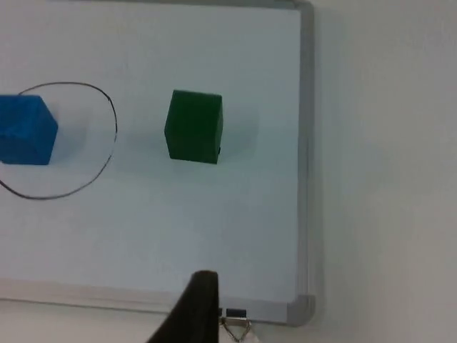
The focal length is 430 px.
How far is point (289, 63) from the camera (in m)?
0.504
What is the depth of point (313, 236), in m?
0.408
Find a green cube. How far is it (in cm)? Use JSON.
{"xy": [194, 124], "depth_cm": 40.9}
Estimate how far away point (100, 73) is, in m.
0.510
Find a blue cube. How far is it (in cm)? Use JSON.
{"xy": [29, 126], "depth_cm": 41.3}
